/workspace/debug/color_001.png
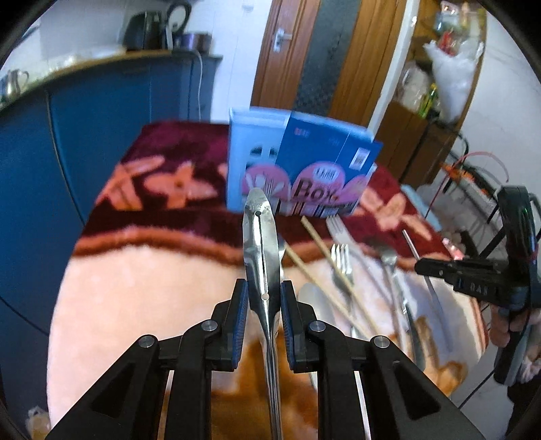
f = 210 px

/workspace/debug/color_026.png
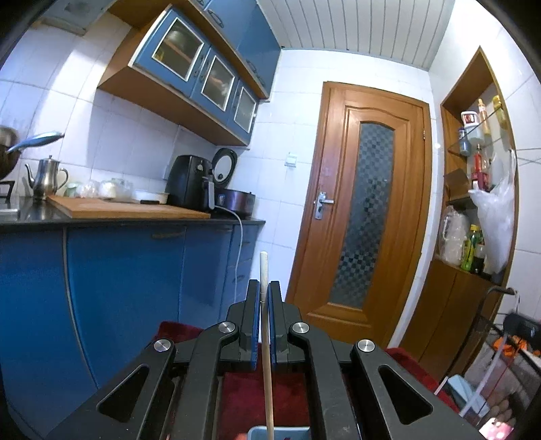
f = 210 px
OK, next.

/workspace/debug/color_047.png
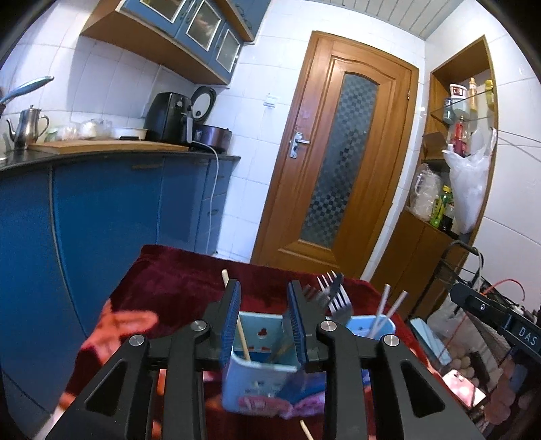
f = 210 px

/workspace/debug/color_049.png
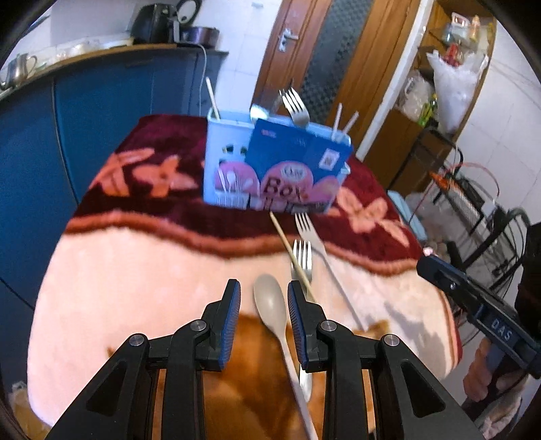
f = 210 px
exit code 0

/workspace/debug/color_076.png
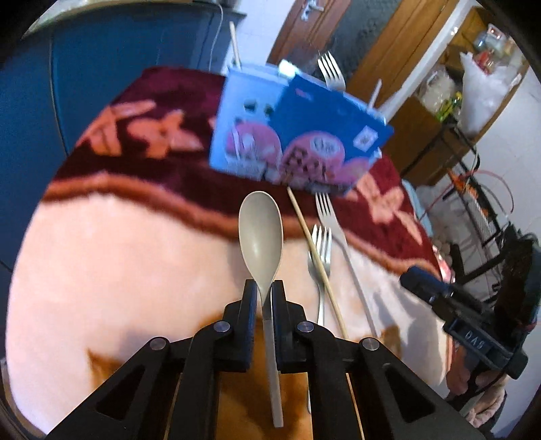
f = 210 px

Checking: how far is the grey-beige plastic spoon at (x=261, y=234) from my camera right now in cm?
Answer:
13.7 centimeters.
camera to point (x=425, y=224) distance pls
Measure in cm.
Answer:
45.6 centimeters.
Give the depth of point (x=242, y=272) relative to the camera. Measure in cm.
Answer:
16.2 centimeters.
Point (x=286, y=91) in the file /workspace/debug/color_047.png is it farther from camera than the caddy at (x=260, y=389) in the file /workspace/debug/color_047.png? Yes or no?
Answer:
Yes.
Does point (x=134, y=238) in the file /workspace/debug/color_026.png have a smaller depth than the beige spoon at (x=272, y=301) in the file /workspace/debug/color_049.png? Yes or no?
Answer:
No.
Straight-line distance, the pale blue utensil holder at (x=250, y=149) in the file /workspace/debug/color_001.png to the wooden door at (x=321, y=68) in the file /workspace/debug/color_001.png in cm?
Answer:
135.8 centimeters.
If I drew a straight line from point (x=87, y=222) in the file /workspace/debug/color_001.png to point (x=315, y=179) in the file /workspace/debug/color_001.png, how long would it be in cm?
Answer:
27.6 centimeters.
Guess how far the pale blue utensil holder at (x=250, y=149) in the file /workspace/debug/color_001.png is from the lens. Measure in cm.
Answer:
19.5 centimeters.
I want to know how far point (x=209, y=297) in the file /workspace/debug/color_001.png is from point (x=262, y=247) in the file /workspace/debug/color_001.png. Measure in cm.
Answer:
7.3 centimeters.
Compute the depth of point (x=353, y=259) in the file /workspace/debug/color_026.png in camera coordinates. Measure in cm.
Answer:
127.7 centimeters.
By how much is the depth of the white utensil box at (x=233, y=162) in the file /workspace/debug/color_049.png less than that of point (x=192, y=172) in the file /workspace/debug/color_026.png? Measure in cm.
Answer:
75.6 centimeters.
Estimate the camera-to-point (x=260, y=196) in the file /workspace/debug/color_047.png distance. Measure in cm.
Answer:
147.3 centimeters.
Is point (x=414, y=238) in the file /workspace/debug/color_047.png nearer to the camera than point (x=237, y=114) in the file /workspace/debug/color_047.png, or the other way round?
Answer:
Point (x=414, y=238) in the file /workspace/debug/color_047.png.
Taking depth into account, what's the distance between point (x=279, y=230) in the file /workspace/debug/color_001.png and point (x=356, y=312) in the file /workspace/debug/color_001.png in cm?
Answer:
11.9 centimeters.
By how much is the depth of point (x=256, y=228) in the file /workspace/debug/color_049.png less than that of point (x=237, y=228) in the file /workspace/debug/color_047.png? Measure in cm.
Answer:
133.2 centimeters.
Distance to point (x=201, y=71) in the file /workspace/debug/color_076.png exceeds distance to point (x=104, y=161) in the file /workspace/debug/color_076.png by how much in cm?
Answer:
18.4 centimeters.
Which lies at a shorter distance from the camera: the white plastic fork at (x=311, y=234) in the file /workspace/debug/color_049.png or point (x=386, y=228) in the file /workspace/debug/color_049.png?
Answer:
The white plastic fork at (x=311, y=234) in the file /workspace/debug/color_049.png.
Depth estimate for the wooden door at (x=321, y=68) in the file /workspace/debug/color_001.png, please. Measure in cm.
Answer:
103.2 centimeters.
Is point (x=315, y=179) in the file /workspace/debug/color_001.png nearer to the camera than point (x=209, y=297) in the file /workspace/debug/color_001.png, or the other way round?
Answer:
Point (x=209, y=297) in the file /workspace/debug/color_001.png.
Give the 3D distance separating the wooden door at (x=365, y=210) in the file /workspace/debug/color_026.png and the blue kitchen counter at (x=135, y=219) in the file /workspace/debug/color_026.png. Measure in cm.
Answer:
125.3 centimeters.
